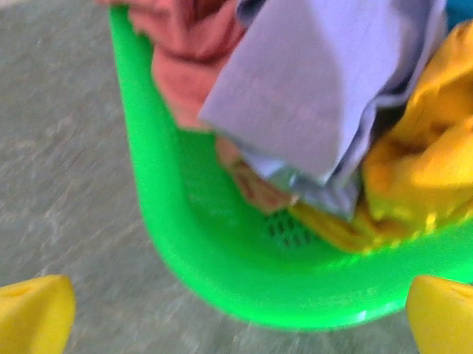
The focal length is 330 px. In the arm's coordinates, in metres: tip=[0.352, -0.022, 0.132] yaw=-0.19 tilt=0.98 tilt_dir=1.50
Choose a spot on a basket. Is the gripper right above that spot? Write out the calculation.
Basket: pixel (219, 255)
Spot straight below the gripper: (251, 302)
Error right in the picture ≈ -0.012 m
Error up in the picture ≈ 0.017 m
Picture right, in the arm's axes = (cos(yaw), sin(yaw)) = (cos(-0.19), sin(-0.19)) = (0.982, -0.189)
Picture up, in the arm's axes = (-sin(yaw), cos(yaw)) = (0.189, 0.982)
Move = error right · picture right + error up · picture up = -0.012 · (0.982, -0.189) + 0.017 · (0.189, 0.982) = (-0.009, 0.019) m
Target = tip + move = (0.352, -0.022) + (-0.009, 0.019) = (0.343, -0.003) m
Length of the move = √((-0.009)² + 0.019²) = 0.021 m
Lined up (within 0.02 m)? 0.021 ≥ 0.02, so no
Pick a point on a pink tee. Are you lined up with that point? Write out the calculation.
Pink tee: pixel (168, 16)
Spot straight below the gripper: (251, 302)
Error right in the picture ≈ -0.035 m
Error up in the picture ≈ 0.125 m
Picture right, in the arm's axes = (cos(yaw), sin(yaw)) = (cos(-0.19), sin(-0.19)) = (0.982, -0.189)
Picture up, in the arm's axes = (-sin(yaw), cos(yaw)) = (0.189, 0.982)
Move = error right · picture right + error up · picture up = -0.035 · (0.982, -0.189) + 0.125 · (0.189, 0.982) = (-0.011, 0.129) m
Target = tip + move = (0.352, -0.022) + (-0.011, 0.129) = (0.341, 0.107) m
Length of the move = √((-0.011)² + 0.129²) = 0.129 m
Lined up (within 0.02 m)? 0.129 ≥ 0.02, so no
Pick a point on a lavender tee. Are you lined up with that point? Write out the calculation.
Lavender tee: pixel (322, 67)
Spot straight below the gripper: (251, 302)
Error right in the picture ≈ 0.030 m
Error up in the picture ≈ 0.071 m
Picture right, in the arm's axes = (cos(yaw), sin(yaw)) = (cos(-0.19), sin(-0.19)) = (0.982, -0.189)
Picture up, in the arm's axes = (-sin(yaw), cos(yaw)) = (0.189, 0.982)
Move = error right · picture right + error up · picture up = 0.030 · (0.982, -0.189) + 0.071 · (0.189, 0.982) = (0.043, 0.064) m
Target = tip + move = (0.352, -0.022) + (0.043, 0.064) = (0.395, 0.042) m
Length of the move = √(0.043² + 0.064²) = 0.077 m
Lined up (within 0.02 m)? 0.077 ≥ 0.02, so no
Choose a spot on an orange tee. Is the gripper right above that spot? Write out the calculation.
Orange tee: pixel (441, 161)
Spot straight below the gripper: (251, 302)
Error right in the picture ≈ 0.073 m
Error up in the picture ≈ 0.047 m
Picture right, in the arm's axes = (cos(yaw), sin(yaw)) = (cos(-0.19), sin(-0.19)) = (0.982, -0.189)
Picture up, in the arm's axes = (-sin(yaw), cos(yaw)) = (0.189, 0.982)
Move = error right · picture right + error up · picture up = 0.073 · (0.982, -0.189) + 0.047 · (0.189, 0.982) = (0.081, 0.032) m
Target = tip + move = (0.352, -0.022) + (0.081, 0.032) = (0.433, 0.010) m
Length of the move = √(0.081² + 0.032²) = 0.087 m
Lined up (within 0.02 m)? 0.087 ≥ 0.02, so no
